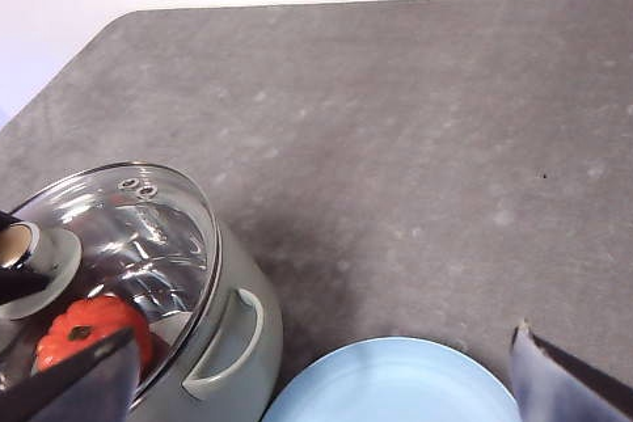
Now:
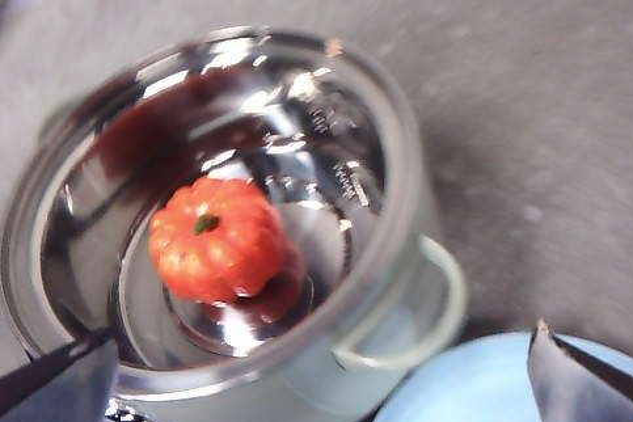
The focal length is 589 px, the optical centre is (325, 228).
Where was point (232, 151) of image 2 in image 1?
[102, 285]
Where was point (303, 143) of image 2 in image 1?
[154, 261]
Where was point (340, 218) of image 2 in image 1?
hidden
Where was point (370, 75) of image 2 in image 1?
[184, 191]
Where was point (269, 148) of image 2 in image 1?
[129, 274]
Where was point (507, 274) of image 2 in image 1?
[334, 313]
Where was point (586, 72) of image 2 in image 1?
[362, 159]
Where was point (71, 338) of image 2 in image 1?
out of view
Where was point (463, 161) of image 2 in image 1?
[289, 243]
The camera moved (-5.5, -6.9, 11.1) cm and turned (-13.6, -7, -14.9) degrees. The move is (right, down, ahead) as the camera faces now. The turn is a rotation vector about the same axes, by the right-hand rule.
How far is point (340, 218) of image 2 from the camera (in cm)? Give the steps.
Same point in image 1: hidden, so can't triangulate
Estimated depth: about 41.9 cm
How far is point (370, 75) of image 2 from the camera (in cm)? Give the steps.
Same point in image 1: (184, 191)
Lens distortion: small
Corrected for the turn = (184, 191) rotated by (13.6, 7, 14.9) degrees = (286, 22)
Disparity in x = 286 - 370 = -84 px
Pixels from centre = 286 - 325 = -39 px
Depth = (focal length * move right - pixels from centre * move ahead) / disparity = (589 * (-5.5) - (-39) * 11.1) / (-84) = (-3239.5 - (-432.9)) / (-84) = -2806.6 / (-84) = 33.4 cm
